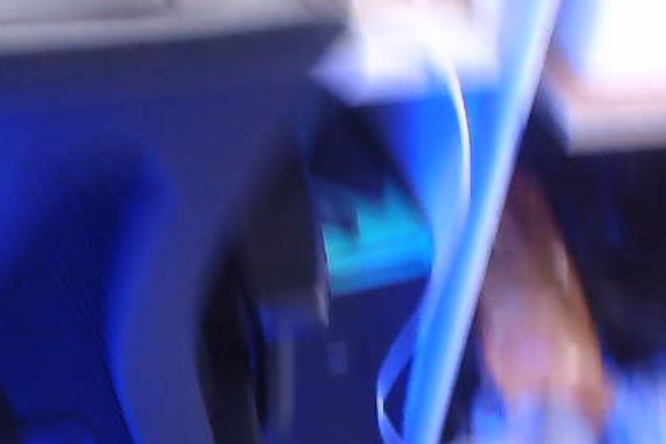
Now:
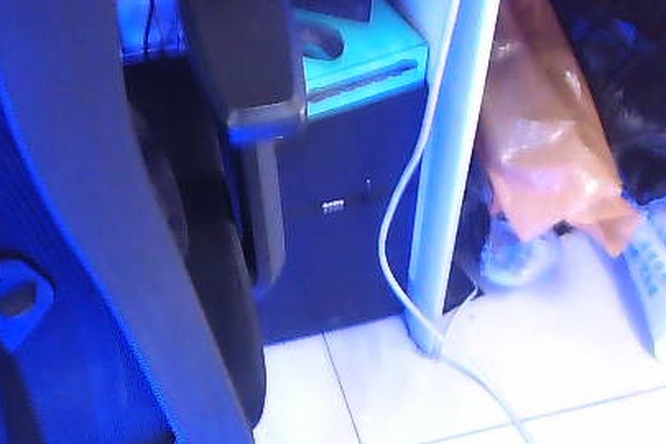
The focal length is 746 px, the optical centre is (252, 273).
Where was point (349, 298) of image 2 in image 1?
[347, 440]
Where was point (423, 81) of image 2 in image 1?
[427, 260]
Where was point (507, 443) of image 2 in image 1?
out of view
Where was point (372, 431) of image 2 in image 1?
out of view
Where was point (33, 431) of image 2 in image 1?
out of view
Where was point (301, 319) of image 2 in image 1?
out of view
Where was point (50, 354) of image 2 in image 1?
out of view
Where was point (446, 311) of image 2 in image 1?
out of view
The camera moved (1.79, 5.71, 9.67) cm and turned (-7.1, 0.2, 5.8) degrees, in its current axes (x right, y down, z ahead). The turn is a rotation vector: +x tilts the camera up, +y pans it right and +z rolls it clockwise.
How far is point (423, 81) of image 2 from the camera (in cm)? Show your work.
Same point in image 1: (427, 260)
Lens distortion: small
With the camera's turn undone = (427, 260) rotated by (7.1, -0.2, -5.8) degrees = (419, 149)
Disparity in y = 149 − 81 = 68 px
Pixels from centre = 149 − 273 = -124 px
Depth = (focal length × move down − pixels from centre × move ahead) / disparity = (746 × 5.71 − (-124) × 9.67) / 68 = (4259.66 − (-1199.08)) / 68 = 5458.74 / 68 = 80.3 cm
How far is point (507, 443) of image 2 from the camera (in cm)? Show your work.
Same point in image 1: out of view, so can't triangulate
Depth ≈ 100.3 cm
